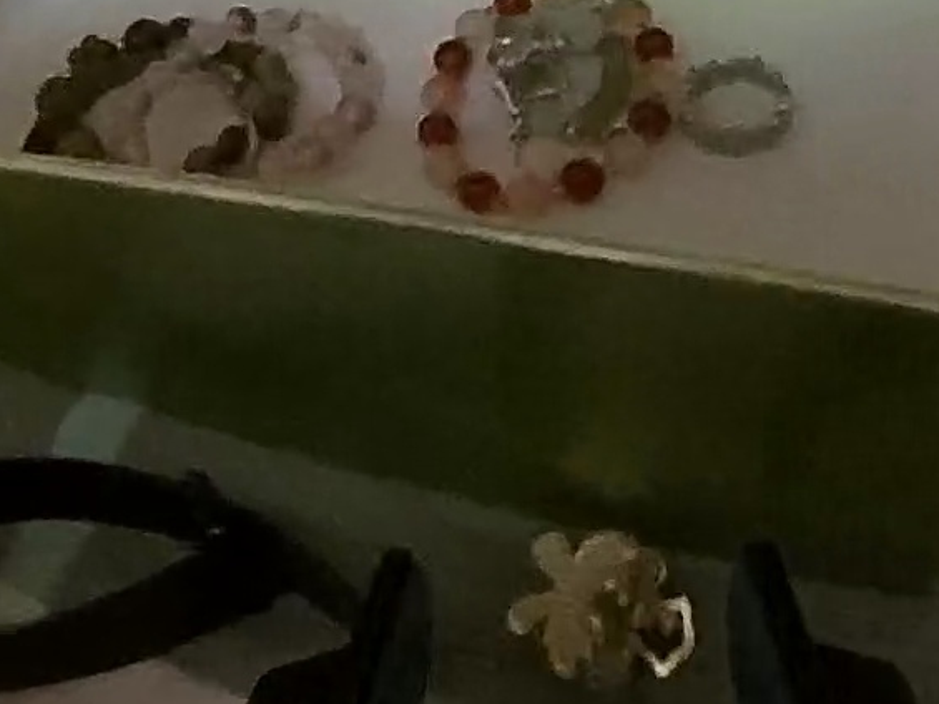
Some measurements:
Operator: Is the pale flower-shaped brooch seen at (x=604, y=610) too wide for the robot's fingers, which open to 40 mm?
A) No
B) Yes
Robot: A) No
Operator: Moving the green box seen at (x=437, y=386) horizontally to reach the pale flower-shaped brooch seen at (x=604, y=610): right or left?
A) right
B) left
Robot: A) right
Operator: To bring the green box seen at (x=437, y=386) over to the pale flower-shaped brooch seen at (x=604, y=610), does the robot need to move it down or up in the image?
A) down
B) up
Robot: A) down
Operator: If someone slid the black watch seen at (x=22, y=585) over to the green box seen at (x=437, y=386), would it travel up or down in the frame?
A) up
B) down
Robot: A) up
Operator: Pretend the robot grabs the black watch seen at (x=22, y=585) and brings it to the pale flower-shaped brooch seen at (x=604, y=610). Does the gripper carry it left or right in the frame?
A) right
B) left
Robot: A) right
